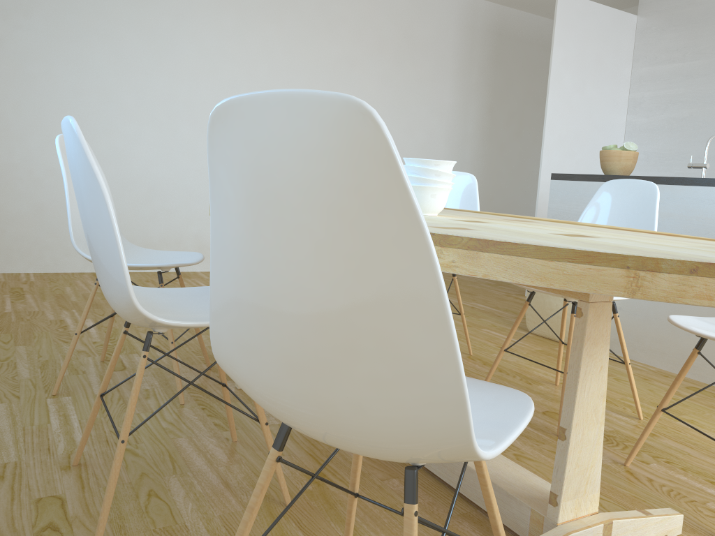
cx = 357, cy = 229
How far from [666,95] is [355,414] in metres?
5.10

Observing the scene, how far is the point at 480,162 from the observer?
6.31 metres

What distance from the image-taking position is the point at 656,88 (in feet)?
16.7

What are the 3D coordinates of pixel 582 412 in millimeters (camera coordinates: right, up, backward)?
(491, -399, -1348)

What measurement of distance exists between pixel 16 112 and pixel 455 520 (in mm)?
4015

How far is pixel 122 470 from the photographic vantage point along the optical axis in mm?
1629

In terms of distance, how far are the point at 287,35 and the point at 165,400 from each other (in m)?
3.71

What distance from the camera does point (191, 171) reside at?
4843 mm

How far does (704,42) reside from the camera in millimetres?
4754

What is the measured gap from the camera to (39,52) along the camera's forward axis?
13.9 ft

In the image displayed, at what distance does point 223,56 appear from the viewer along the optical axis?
488 cm

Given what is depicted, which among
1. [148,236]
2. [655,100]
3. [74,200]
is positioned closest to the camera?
[74,200]

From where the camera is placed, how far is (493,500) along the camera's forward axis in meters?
1.00

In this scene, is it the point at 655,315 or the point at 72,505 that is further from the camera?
the point at 655,315

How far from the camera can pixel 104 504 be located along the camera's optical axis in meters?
1.30

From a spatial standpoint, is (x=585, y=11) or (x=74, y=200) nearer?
(x=74, y=200)

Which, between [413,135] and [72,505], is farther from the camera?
[413,135]

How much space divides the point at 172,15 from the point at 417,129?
2.41 m

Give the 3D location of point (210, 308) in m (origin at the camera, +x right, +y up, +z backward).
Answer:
(-0.22, -0.12, -0.91)

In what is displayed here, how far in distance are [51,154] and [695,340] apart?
4.14 metres

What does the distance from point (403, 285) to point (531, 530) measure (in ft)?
3.34

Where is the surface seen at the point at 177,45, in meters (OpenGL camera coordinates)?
(-1.37, 1.40, -4.70)

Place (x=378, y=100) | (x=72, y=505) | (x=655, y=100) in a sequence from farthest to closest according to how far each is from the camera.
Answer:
(x=378, y=100) → (x=655, y=100) → (x=72, y=505)
